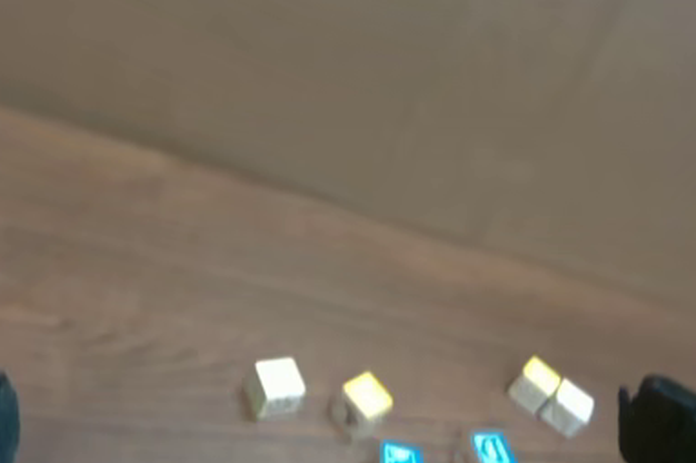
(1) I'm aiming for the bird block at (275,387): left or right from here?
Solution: left
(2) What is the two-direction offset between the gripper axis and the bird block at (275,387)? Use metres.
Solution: left 0.029 m / down 0.231 m
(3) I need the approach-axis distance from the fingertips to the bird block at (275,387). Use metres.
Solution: approximately 0.244 m
